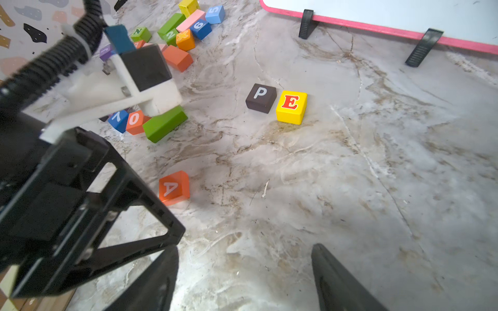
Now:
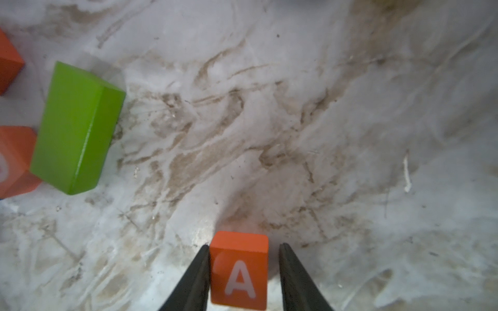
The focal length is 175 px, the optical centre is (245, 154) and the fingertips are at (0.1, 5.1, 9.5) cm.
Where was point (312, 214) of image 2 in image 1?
[222, 190]
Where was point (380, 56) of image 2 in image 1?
[272, 141]
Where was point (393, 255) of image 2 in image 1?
[245, 225]
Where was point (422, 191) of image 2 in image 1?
[268, 199]
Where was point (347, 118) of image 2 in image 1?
[253, 157]
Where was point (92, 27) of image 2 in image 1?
[192, 96]
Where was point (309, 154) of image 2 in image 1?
[234, 165]
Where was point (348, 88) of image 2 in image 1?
[258, 147]
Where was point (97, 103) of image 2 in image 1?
[177, 115]
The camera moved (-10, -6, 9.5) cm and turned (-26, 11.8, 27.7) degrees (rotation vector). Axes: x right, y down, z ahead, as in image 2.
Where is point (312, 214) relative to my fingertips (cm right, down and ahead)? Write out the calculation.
In image 1: (222, 190)
Lens distortion: small
With the camera's turn undone = (222, 190) rotated by (26, -11.8, -27.7) degrees = (186, 128)
Disparity in x = 186 − 312 = -126 px
Pixels from centre = 186 − 245 = -59 px
Depth = (focal length × move right − pixels from centre × move ahead) ÷ disparity = (175 × (-10) − (-59) × 9.5) ÷ (-126) = (-1750 − (-560.5)) ÷ (-126) = -1189.5 ÷ (-126) = 9.4 cm
Right of the camera ≈ 3.6 cm
Down from the camera ≈ 3.0 cm
Offset = (right, down, depth) − fingertips = (3.6, 3.0, 9.4) − (0.1, 5.1, 9.5) = (3.5, -2.1, -0.1) cm
Would closing now pinch that exact spot? no
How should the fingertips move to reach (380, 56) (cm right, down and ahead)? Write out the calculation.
In image 1: (272, 141)
Lens distortion: small
With the camera's turn undone = (272, 141) rotated by (26, -11.8, -27.7) degrees = (206, 51)
Disparity in x = 206 − 380 = -174 px
Pixels from centre = 206 − 245 = -39 px
Depth = (focal length × move right − pixels from centre × move ahead) ÷ disparity = (175 × (-10) − (-39) × 9.5) ÷ (-174) = (-1750 − (-370.5)) ÷ (-174) = -1379.5 ÷ (-174) = 7.9 cm
Right of the camera ≈ 6.1 cm
Down from the camera ≈ -4.2 cm
Offset = (right, down, depth) − fingertips = (6.1, -4.2, 7.9) − (0.1, 5.1, 9.5) = (6.0, -9.3, -1.6) cm
Would closing now pinch that exact spot? no
